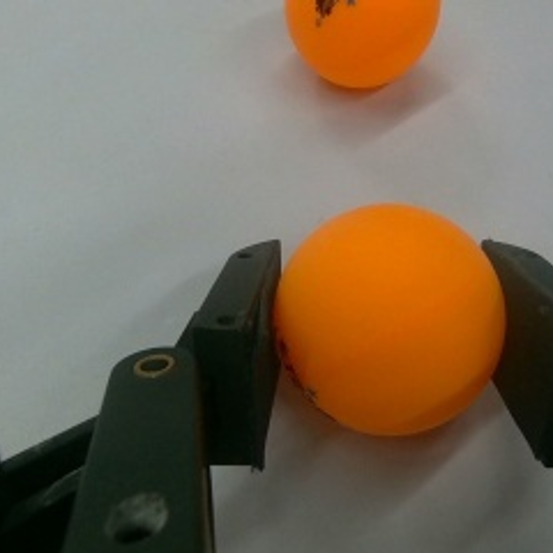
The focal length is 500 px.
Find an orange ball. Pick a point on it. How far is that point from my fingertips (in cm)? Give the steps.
Where the fingertips would meet: at (374, 285), depth ≈ 11.2 cm
Orange ball: at (388, 316), depth ≈ 6.7 cm
Ahead = object depth - fingertip depth = 6.7 - 11.2 = -4.5 cm
Right of the fingertips ≈ -0.2 cm
Down from the fingertips ≈ 0.3 cm
Straight-line distance = √(ahead² + right² + down²) = √((-4.5)² + (-0.2)² + 0.3²) = 4.5 cm
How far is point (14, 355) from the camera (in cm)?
10.7
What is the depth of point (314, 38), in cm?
12.1
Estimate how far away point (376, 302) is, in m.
0.067
